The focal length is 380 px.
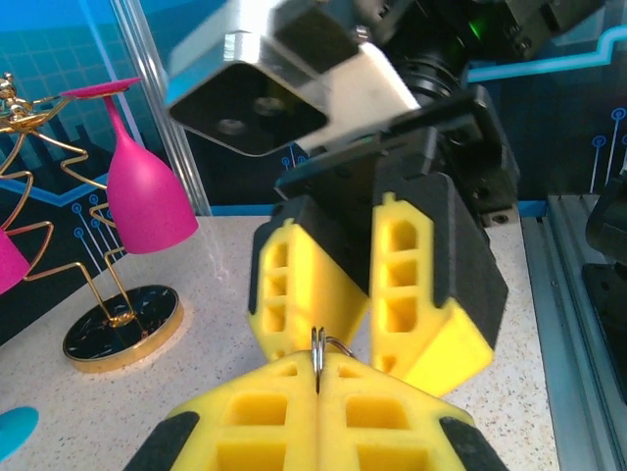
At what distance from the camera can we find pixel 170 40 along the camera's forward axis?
0.742m

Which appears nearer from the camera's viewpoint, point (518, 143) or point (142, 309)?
point (142, 309)

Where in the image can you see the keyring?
(319, 345)

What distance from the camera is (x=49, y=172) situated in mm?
622

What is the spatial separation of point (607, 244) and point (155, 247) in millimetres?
428

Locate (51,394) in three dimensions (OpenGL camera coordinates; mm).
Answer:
(-310, -189, -446)

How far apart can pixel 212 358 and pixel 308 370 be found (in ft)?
1.325

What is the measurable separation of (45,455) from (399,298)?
44.0 cm

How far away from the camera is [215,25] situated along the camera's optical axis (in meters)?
0.107

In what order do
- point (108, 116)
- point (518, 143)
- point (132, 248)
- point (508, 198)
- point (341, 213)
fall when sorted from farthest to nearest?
point (108, 116), point (518, 143), point (132, 248), point (341, 213), point (508, 198)

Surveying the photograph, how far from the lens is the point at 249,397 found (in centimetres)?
7.2

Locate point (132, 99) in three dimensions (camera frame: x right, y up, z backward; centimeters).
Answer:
(-36.4, 27.3, -76.3)

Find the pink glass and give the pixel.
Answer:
(147, 196)

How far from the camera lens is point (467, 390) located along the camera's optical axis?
34.7 centimetres

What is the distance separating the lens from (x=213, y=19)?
0.358 ft

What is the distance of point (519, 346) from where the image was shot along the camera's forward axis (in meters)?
0.377

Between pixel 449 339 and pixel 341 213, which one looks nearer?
pixel 449 339

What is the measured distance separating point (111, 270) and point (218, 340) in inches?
6.71

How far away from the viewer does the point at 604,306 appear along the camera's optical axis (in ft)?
1.271
